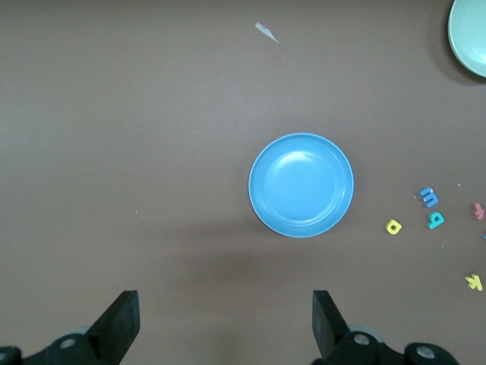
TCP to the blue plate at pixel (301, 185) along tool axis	16 inches.
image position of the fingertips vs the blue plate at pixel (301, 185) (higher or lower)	Lower.
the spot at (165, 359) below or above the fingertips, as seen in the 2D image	Below.
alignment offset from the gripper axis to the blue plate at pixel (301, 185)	Right: 5 inches, up: 1 inch.
